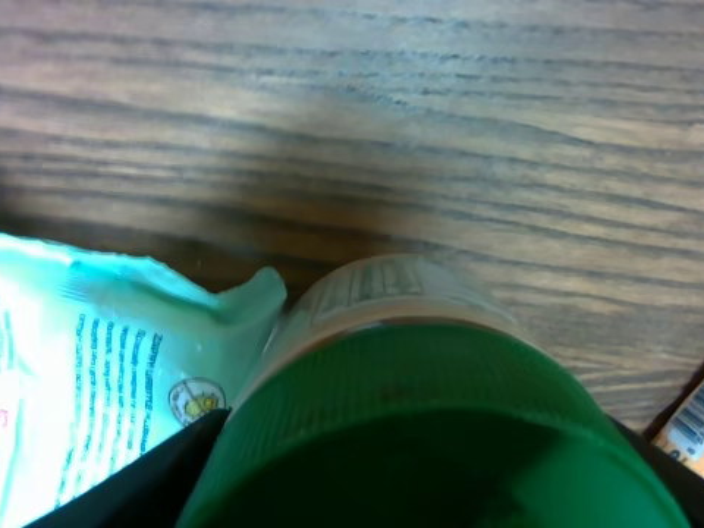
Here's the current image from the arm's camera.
Input: Would the test x > width / 2 evaluate to true for the soft green packet near (103, 351)? Answer in JSON.
Output: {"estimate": "no"}
Input: Should the gripper head right in the camera's view if it wants to get sideways closer to the soft green packet near (103, 351)? Answer in JSON.
Output: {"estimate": "no"}
